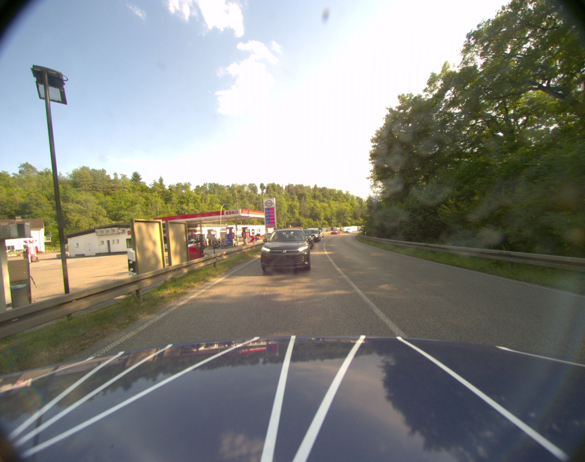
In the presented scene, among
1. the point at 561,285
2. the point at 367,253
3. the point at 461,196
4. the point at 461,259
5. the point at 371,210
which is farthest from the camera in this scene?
the point at 371,210

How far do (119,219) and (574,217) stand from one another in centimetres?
10559

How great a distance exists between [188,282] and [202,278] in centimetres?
52

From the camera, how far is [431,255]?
1019 cm

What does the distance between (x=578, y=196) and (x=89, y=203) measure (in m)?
90.9

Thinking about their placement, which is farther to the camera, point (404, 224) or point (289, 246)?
point (404, 224)

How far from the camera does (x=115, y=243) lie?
106 feet

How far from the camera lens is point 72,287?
9.83 meters

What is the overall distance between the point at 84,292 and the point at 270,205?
23.8 meters

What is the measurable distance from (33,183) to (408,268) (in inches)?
4975

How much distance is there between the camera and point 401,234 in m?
16.9

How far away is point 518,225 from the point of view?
27.9 feet

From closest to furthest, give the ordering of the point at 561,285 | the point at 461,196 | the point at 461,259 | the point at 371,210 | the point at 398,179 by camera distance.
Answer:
1. the point at 561,285
2. the point at 461,259
3. the point at 461,196
4. the point at 398,179
5. the point at 371,210

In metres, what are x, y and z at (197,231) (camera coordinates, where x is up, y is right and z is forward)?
(0.38, -19.63, 41.99)

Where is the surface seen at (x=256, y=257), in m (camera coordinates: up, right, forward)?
(-1.53, -2.31, 12.81)

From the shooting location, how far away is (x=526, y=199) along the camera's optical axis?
25.3 feet

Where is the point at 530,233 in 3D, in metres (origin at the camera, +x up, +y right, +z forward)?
(-0.01, 9.22, 7.98)

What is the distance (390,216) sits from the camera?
62.2 feet

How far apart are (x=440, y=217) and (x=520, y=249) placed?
16.6ft

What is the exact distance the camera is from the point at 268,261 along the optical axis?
7060mm

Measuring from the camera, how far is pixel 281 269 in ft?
22.8

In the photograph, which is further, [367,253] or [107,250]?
[107,250]
